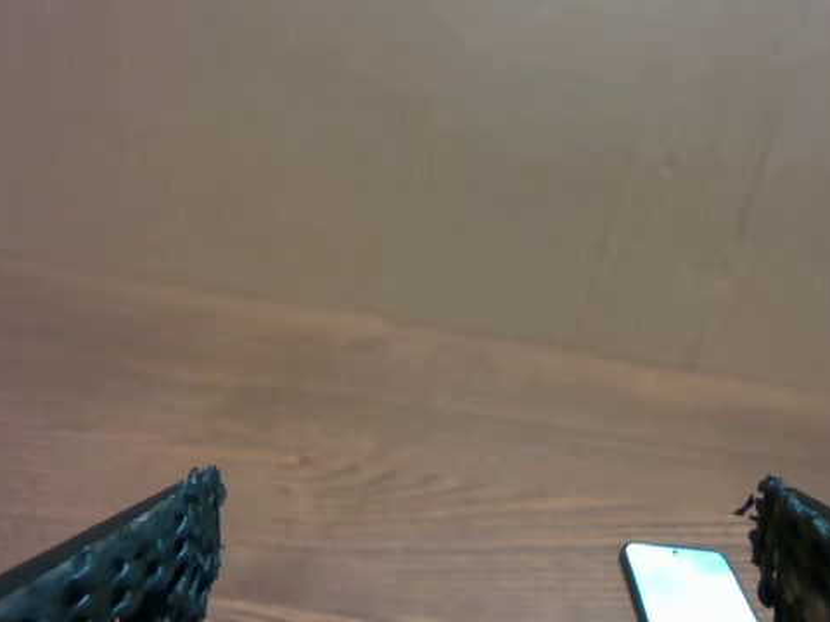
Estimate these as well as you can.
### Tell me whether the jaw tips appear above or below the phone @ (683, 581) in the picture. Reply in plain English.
In the picture, the jaw tips are above the phone @ (683, 581).

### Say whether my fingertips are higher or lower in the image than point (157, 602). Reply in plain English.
The fingertips are higher in the image.

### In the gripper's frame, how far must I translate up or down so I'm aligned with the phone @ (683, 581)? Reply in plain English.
It's 244 millimetres down in the gripper's frame.

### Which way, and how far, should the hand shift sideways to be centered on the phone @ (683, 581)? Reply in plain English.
Something like 123 millimetres right.

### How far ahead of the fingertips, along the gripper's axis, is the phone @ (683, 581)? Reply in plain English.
177 millimetres in the pointing direction.

